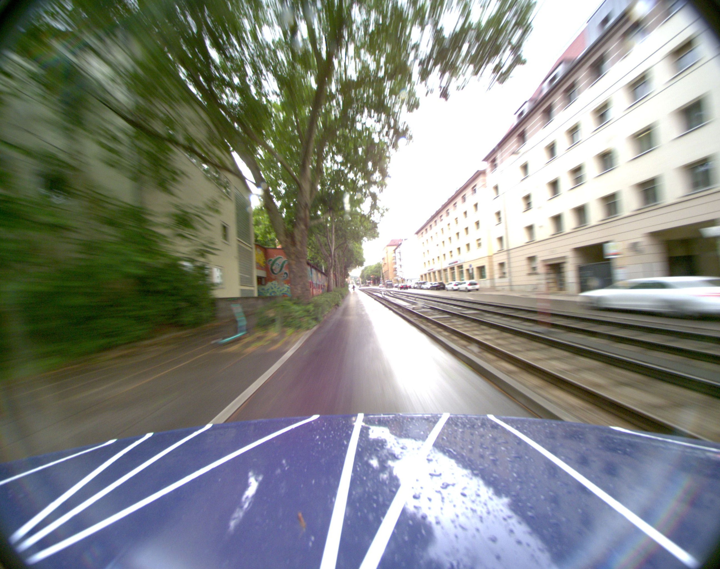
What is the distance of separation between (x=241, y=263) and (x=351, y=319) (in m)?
10.5

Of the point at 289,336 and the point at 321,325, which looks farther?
the point at 321,325

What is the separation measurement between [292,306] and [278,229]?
127 inches

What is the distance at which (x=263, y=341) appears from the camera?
7.45m

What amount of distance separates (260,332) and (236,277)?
1002cm

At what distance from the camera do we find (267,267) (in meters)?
24.9

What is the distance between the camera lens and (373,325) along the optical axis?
11.2 meters

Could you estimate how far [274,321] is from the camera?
8340 millimetres

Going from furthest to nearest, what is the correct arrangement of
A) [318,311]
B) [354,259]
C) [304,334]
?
1. [354,259]
2. [318,311]
3. [304,334]

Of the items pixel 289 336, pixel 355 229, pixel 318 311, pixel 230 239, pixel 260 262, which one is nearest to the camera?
pixel 289 336

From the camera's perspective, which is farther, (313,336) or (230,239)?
(230,239)

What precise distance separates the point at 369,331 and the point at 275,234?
5504 millimetres

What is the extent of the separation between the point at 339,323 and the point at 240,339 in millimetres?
4745

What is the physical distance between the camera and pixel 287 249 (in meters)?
10.5

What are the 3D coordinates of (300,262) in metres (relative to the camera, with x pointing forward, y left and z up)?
(10.54, 2.55, 1.01)

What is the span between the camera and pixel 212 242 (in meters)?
13.2

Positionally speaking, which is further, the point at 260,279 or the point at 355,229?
the point at 355,229

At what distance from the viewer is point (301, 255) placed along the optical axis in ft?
34.4

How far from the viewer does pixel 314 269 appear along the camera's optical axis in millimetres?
39782

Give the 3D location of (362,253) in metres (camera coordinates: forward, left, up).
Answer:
(66.56, -0.34, 8.92)

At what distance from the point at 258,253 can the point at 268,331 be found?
16.9 metres

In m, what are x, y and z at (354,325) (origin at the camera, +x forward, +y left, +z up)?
(10.77, 0.31, -1.61)

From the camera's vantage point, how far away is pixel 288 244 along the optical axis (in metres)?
10.5
